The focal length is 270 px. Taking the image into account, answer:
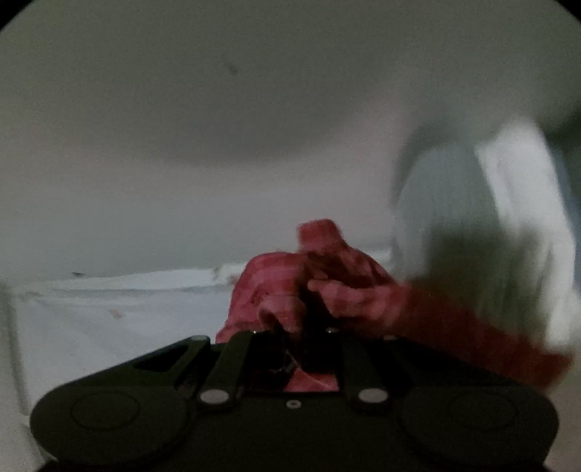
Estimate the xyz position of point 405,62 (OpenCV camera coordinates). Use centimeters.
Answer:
(5.9, -10.2, 11.0)

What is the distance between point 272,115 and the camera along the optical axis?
155mm

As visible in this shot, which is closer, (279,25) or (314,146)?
(279,25)

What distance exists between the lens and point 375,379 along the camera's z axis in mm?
61

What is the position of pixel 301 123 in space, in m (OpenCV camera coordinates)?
(0.004, -0.084, 0.164)

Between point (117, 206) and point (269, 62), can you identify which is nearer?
point (269, 62)

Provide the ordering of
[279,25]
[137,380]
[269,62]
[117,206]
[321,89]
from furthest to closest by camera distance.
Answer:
[117,206], [321,89], [269,62], [279,25], [137,380]

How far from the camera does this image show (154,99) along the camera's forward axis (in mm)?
125

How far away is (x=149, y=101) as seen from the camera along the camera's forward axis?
0.411 feet

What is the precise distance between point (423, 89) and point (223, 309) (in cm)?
56.8

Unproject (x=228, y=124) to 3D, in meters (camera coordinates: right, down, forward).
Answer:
(-0.044, -0.083, 0.159)

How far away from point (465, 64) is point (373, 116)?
0.073m

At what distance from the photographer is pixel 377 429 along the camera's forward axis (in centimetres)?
4.4

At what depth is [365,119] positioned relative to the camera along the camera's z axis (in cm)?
16.0

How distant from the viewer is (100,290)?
0.624 meters

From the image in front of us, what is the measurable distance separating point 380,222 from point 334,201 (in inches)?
4.47

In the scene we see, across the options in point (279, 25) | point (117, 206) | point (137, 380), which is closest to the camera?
point (137, 380)

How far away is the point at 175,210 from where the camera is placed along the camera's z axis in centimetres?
28.4

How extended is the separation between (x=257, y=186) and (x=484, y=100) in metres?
0.209

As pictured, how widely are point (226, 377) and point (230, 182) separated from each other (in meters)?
0.203

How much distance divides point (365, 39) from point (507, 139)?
14.6 centimetres

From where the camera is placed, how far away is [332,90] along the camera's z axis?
0.135m

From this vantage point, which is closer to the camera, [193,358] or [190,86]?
[193,358]
